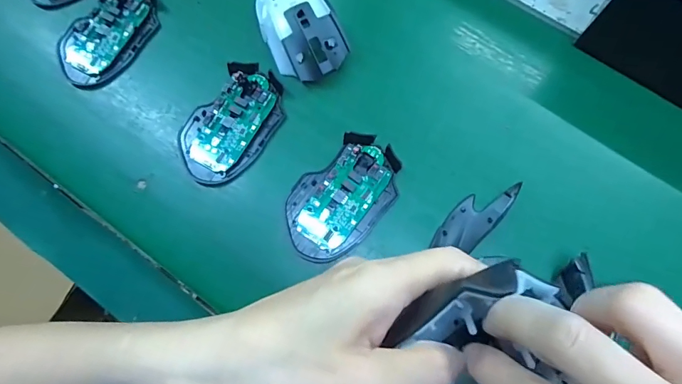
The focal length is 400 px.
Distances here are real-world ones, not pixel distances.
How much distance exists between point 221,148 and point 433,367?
274mm

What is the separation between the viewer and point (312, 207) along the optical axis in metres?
0.338

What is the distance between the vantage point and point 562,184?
1.113 ft

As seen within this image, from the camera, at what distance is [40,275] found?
2.328 ft

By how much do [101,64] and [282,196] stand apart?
0.722 ft

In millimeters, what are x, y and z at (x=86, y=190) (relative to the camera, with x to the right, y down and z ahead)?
(-230, -1, 365)

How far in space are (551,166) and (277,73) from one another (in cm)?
25.9

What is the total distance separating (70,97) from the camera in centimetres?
38.3

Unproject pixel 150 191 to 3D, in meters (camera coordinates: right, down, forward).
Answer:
(-0.170, -0.001, 0.359)

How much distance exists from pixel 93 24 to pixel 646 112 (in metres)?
0.534

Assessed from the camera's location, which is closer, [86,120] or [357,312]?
[357,312]

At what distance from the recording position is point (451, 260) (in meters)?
0.178

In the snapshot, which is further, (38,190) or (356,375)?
(38,190)

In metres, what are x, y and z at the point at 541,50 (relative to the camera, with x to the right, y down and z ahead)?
(0.194, -0.136, 0.385)

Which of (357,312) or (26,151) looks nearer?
(357,312)

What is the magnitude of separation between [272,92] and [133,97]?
13.4cm

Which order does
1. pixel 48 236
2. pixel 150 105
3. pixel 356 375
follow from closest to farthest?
1. pixel 356 375
2. pixel 48 236
3. pixel 150 105

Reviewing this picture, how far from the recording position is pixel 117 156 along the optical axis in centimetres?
37.2

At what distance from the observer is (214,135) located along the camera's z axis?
0.361 meters

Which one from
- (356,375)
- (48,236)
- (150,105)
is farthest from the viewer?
(150,105)

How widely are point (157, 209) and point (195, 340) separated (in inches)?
8.84

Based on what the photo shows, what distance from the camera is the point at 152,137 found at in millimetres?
369

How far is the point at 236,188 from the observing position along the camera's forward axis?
0.358 m
